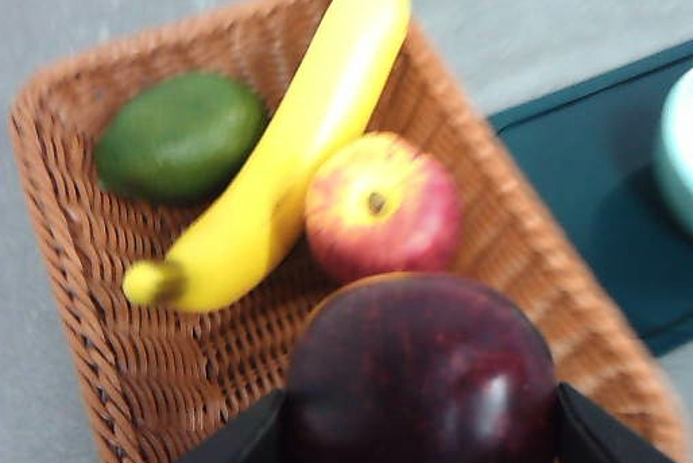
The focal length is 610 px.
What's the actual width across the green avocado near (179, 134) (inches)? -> My estimate is 2.4 in.
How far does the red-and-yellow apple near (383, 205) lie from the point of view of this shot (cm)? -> About 25.5 cm.
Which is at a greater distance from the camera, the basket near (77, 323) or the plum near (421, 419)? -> The basket sits farther back.
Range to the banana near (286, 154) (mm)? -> Close to 283 mm.
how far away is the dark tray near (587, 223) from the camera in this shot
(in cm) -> Its depth is about 34.0 cm.
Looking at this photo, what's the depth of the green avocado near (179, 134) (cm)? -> Maybe 28.4 cm.
